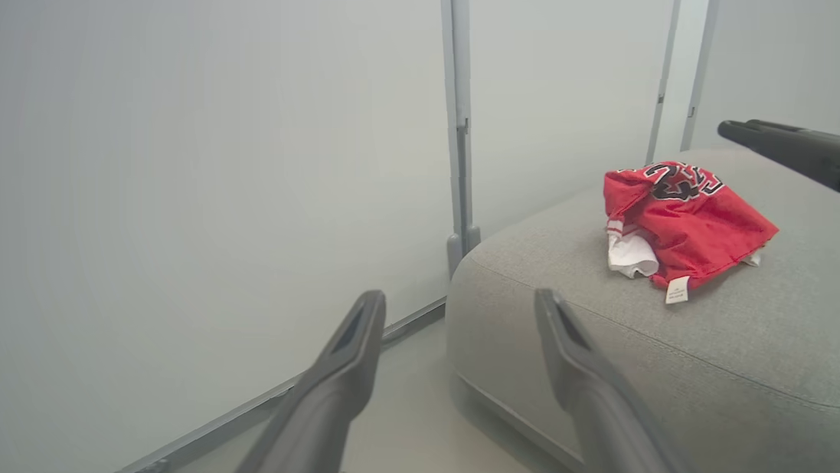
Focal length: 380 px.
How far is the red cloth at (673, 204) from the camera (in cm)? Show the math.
Physical size ≈ 15.6 cm
Opposite edges: (644, 168), (726, 269)
Apparent size = √((726 - 644)² + (269 - 168)²) = 130 px
Distance from the camera = focal length · physical size / apparent size = 380 · 15.6 / 130 = 45.6 cm
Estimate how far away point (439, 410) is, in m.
0.75
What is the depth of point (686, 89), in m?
1.36
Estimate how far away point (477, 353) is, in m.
0.60
